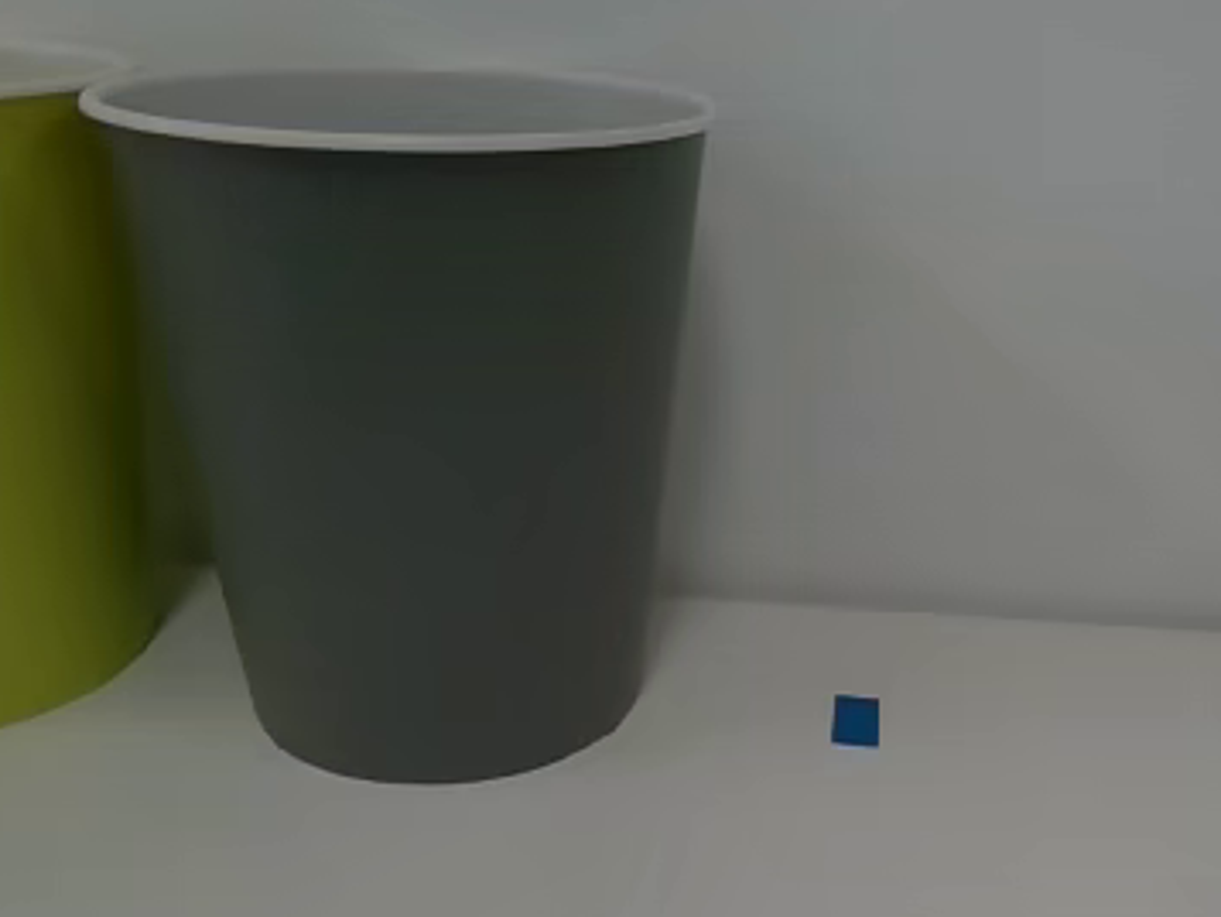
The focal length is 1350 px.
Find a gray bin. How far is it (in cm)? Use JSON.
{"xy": [442, 443], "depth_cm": 42.3}
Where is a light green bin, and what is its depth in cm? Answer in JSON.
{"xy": [29, 408], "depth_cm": 48.8}
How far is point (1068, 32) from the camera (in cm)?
50.6
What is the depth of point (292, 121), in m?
0.533
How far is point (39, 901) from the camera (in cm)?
43.9
